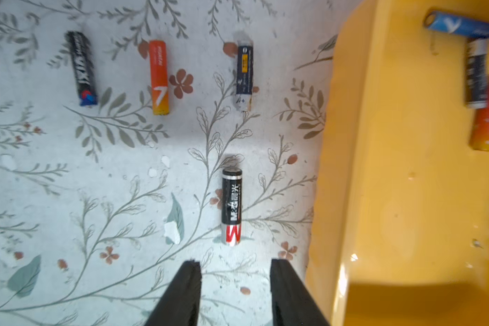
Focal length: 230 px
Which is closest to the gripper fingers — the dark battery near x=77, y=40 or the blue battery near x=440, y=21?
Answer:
dark battery
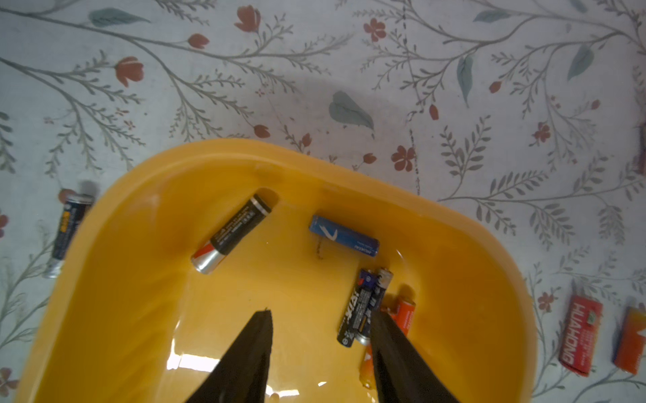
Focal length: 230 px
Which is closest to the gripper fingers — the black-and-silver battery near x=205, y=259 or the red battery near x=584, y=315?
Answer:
black-and-silver battery
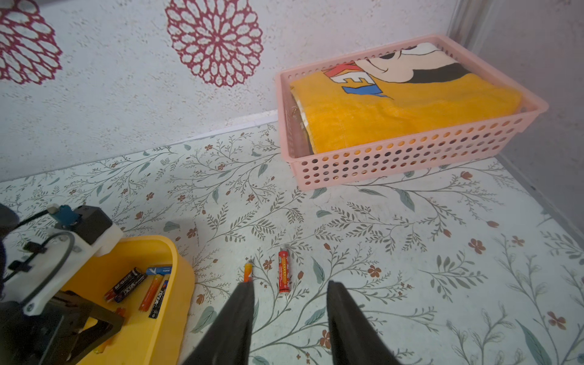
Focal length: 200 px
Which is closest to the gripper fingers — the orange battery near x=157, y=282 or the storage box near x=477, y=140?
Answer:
orange battery
